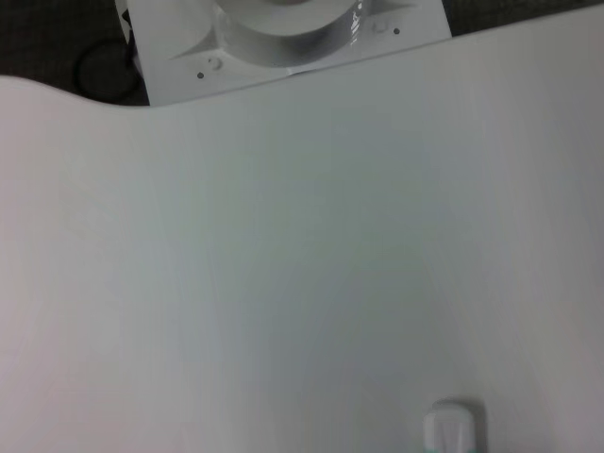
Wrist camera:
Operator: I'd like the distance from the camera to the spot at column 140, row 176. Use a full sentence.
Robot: The z-distance from the camera to the spot at column 140, row 176 is 19.4 cm.
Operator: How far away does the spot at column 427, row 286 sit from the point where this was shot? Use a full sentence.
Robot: The estimated depth of the spot at column 427, row 286 from the camera is 19.3 cm.
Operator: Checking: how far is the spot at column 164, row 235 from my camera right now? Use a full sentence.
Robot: The estimated depth of the spot at column 164, row 235 from the camera is 19.2 cm.
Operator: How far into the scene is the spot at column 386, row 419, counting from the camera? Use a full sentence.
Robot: The spot at column 386, row 419 is at a depth of 18.6 cm.
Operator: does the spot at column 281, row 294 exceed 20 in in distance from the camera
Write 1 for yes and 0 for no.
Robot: 0
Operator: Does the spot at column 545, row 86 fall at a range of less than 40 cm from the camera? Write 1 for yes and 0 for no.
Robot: 1
